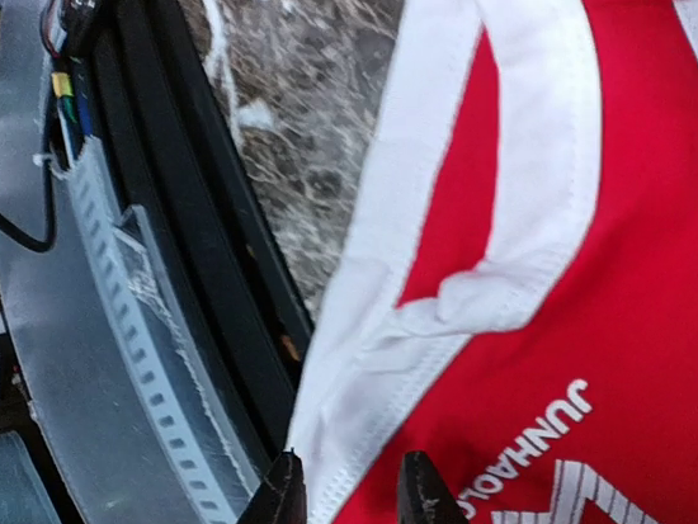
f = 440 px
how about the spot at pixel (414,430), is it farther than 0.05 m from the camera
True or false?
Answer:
True
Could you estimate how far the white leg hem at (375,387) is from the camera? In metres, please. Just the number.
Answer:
0.10
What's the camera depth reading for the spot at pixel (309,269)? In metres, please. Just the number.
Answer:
0.11
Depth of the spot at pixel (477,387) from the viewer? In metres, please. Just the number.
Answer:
0.09
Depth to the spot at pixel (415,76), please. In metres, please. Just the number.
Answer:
0.09
